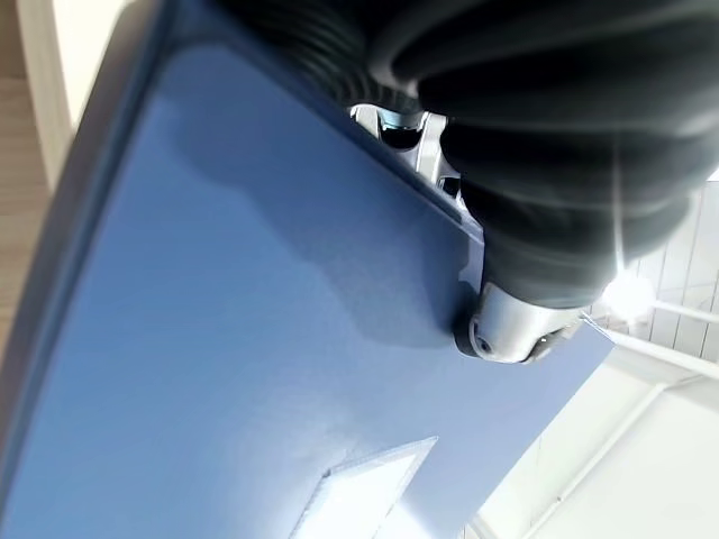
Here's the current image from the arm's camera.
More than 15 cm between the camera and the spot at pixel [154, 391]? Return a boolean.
False
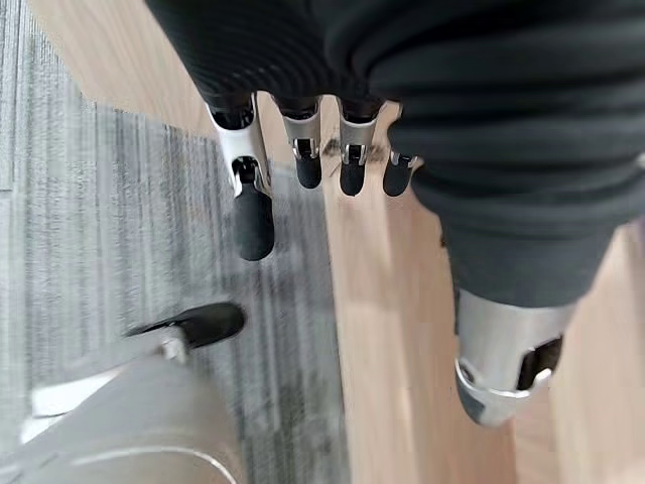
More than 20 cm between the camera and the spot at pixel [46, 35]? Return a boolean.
True
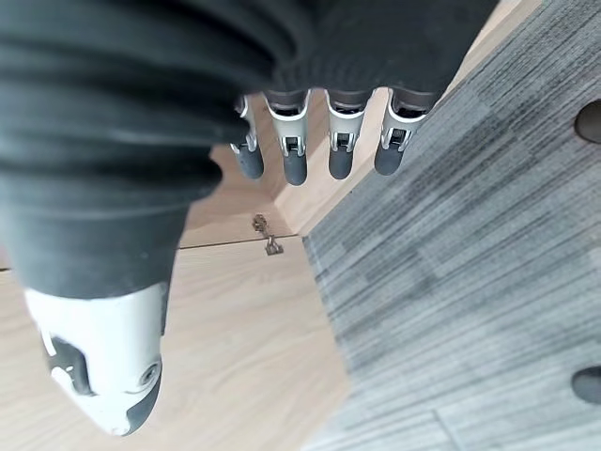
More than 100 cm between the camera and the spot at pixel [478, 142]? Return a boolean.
False
